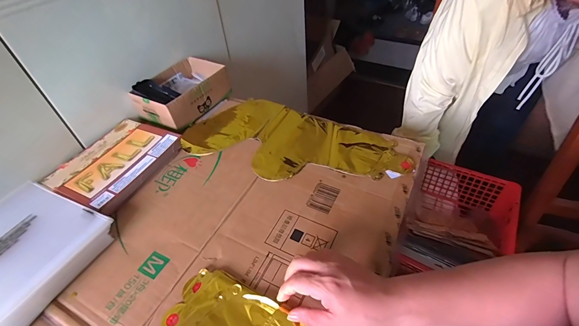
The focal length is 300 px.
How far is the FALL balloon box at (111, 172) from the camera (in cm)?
57.7
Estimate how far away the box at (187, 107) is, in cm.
68.5
